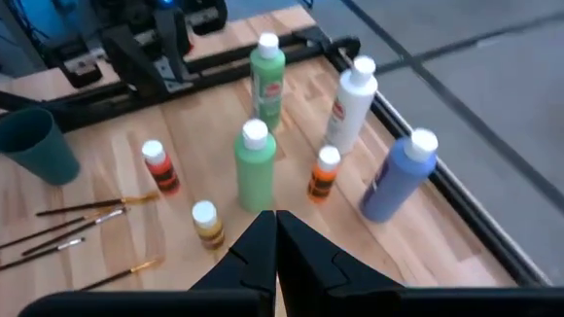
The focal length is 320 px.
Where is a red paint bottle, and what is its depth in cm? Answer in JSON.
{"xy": [158, 163], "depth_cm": 42.4}
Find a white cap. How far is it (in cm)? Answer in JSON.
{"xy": [422, 146], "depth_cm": 32.9}
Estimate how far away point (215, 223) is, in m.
0.37
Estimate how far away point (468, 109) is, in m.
1.74
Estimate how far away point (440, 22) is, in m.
2.19
